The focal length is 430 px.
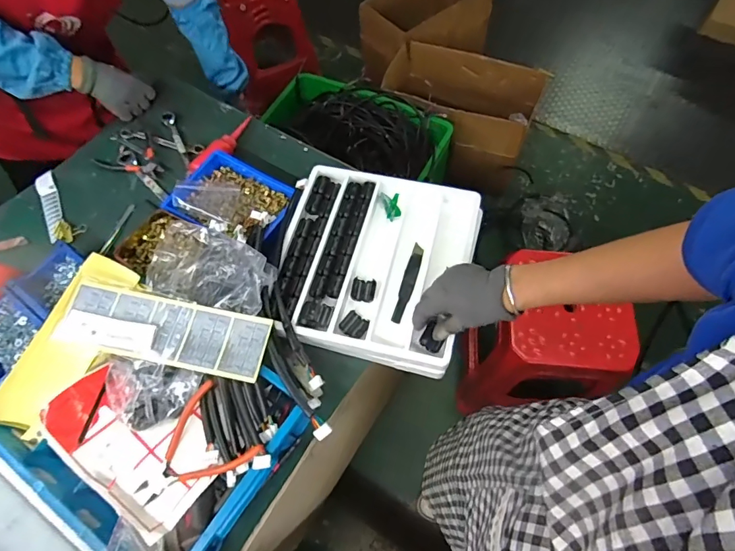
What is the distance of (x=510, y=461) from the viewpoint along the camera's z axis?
43.9 centimetres

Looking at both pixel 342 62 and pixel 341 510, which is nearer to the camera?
pixel 341 510

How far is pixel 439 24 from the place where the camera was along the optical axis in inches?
70.90

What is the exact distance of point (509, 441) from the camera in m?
0.475

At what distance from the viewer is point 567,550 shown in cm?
29.1

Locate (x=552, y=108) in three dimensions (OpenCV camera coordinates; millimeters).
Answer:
(871, -787, 1962)

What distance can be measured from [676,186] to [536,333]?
1.332 metres

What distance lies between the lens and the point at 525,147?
1807mm

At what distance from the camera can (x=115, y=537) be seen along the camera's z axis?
517 millimetres

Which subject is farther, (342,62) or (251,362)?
(342,62)

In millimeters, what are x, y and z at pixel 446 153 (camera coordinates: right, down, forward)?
(289, -440, 1527)

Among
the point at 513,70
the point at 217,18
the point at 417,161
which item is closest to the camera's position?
the point at 217,18

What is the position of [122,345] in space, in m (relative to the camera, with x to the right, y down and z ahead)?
(-0.322, 0.093, 0.578)

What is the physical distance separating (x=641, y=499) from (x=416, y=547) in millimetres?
1181

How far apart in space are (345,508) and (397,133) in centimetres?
115.9

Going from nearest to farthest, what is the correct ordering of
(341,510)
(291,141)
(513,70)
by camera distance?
1. (291,141)
2. (341,510)
3. (513,70)

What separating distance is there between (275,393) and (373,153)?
972 mm

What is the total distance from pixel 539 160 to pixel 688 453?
179.1cm

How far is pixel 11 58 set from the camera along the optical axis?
2.540 feet

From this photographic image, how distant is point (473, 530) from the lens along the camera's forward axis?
495 millimetres

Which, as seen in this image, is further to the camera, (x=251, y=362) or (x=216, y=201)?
(x=216, y=201)

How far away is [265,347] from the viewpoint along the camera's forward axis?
0.586m

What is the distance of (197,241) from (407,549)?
1.064 meters
